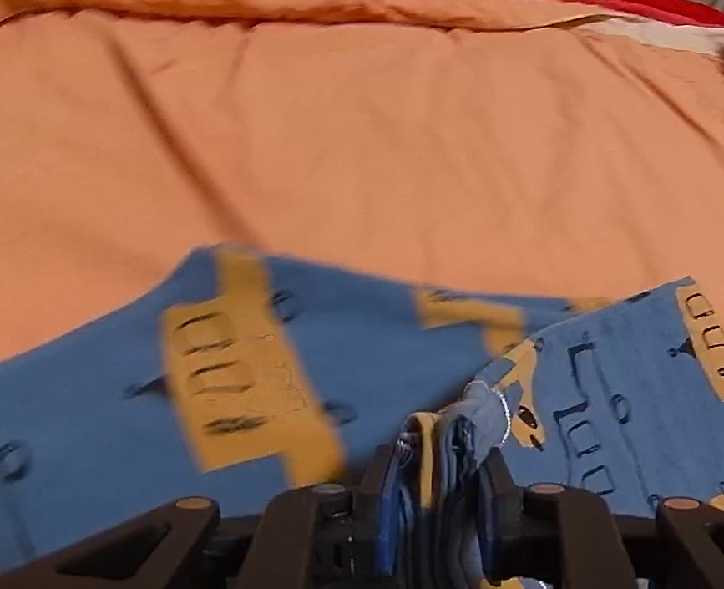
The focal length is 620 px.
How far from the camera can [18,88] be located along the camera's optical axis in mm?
243

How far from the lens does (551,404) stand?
8.05 inches

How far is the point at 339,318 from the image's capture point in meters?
0.21

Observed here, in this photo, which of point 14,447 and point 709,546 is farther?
point 14,447

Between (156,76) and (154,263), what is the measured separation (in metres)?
0.11

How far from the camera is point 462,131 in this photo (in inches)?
12.41

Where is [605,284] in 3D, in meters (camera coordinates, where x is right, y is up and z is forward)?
(0.116, 0.005, 0.281)

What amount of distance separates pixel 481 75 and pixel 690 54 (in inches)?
14.29

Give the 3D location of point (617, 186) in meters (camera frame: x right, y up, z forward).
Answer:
(0.148, 0.064, 0.337)

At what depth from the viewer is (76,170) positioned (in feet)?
0.74

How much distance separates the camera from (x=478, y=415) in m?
0.14

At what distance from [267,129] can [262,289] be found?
98 millimetres

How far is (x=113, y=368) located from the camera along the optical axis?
0.18 meters

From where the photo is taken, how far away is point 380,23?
1.170 feet

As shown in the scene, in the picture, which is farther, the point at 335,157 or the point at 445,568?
the point at 335,157

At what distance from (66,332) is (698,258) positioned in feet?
1.06

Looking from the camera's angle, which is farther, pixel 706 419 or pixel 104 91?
pixel 104 91

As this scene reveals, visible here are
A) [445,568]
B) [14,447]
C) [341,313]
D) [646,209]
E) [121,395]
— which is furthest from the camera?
[646,209]

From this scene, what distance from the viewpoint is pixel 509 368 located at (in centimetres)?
20.6

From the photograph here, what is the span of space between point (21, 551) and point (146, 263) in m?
0.11

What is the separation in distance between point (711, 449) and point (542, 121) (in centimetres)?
22.1

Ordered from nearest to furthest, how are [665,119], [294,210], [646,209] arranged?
[294,210] < [646,209] < [665,119]

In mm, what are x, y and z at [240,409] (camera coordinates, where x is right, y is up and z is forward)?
(-38, -35, 186)
